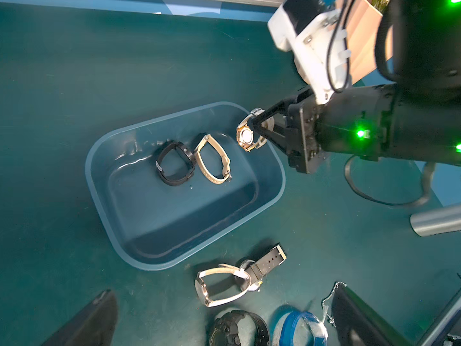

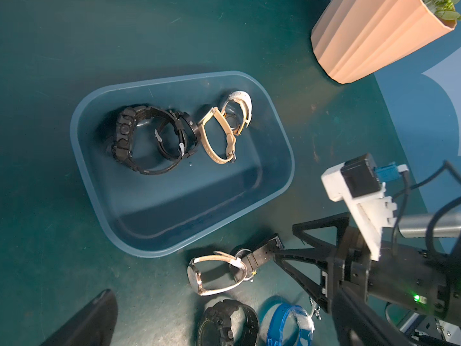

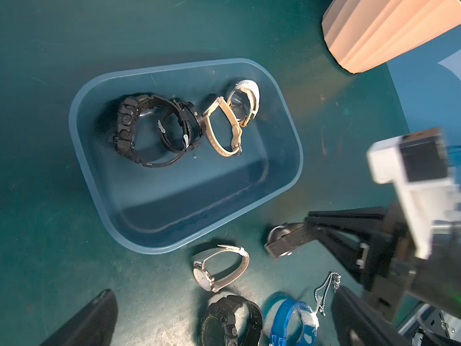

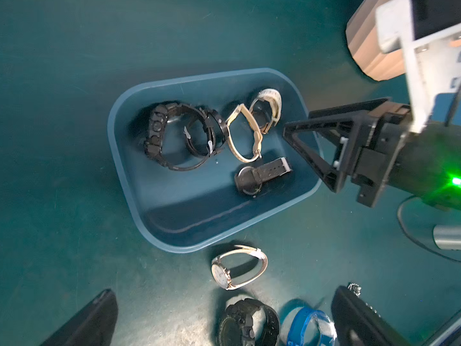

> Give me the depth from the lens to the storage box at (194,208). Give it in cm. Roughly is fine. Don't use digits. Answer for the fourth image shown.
twenty-seven centimetres
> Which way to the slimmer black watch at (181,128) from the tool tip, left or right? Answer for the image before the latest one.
left
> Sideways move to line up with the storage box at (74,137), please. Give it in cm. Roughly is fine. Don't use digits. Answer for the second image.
left: thirteen centimetres
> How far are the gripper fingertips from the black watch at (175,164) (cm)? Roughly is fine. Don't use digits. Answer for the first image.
twenty-five centimetres
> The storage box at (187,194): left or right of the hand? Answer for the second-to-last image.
left
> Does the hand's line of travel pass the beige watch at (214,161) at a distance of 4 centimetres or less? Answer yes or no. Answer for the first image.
no
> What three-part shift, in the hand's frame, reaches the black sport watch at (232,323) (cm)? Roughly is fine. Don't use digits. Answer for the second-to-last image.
right: one centimetre / down: fifteen centimetres / forward: seven centimetres
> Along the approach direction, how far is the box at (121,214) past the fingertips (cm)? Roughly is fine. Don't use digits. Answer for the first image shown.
sixteen centimetres
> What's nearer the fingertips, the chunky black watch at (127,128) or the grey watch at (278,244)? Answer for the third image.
the chunky black watch
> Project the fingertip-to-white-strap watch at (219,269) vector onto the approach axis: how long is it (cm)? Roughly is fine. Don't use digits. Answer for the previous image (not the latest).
twelve centimetres
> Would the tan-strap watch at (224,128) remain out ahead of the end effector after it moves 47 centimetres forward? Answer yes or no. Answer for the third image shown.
no
